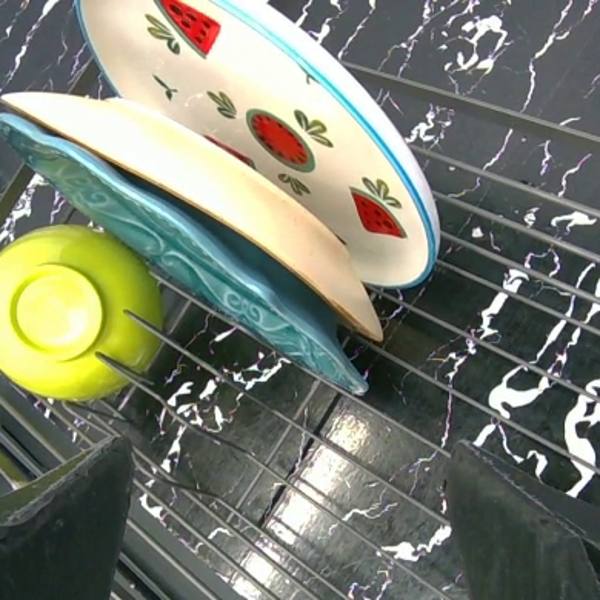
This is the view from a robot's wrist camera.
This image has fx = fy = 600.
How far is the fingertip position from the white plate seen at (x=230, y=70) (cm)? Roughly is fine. 19 cm.
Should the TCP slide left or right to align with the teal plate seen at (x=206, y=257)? Left.
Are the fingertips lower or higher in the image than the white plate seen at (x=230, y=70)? Lower.
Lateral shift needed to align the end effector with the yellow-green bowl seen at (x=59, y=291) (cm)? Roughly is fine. 12 cm left.
